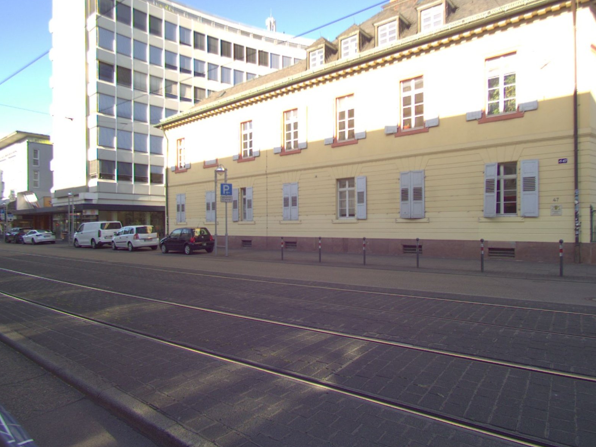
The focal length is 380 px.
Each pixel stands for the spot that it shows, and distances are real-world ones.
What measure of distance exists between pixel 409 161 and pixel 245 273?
895 centimetres

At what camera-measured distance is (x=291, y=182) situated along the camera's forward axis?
2088 cm

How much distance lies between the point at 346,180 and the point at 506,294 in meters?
11.8

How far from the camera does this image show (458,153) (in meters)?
15.4

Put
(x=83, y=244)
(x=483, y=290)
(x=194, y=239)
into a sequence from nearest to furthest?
(x=483, y=290) < (x=194, y=239) < (x=83, y=244)

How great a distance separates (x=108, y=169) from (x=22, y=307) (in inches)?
1375

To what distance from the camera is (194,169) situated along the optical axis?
87.1 ft

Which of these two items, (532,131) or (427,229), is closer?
(532,131)

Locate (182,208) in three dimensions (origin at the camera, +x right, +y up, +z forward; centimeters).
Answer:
(-840, 106, 2750)

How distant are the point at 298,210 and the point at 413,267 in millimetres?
8668

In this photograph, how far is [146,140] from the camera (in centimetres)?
4088

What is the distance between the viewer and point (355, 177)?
18.3 metres

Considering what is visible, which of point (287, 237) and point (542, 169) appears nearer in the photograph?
point (542, 169)

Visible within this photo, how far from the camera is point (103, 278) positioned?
10.5 m

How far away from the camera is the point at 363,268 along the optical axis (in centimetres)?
1336

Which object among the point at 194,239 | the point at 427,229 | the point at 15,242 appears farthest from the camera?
the point at 15,242

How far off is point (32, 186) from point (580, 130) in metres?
58.3

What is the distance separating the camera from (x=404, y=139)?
16.8 m

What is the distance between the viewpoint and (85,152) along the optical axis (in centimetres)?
3801

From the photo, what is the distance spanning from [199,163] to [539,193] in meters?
20.2

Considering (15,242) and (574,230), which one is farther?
(15,242)

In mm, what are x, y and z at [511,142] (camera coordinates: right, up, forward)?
(7938, 2934, 14133)

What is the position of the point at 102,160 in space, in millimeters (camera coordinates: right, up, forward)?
(-19453, 6089, 37420)
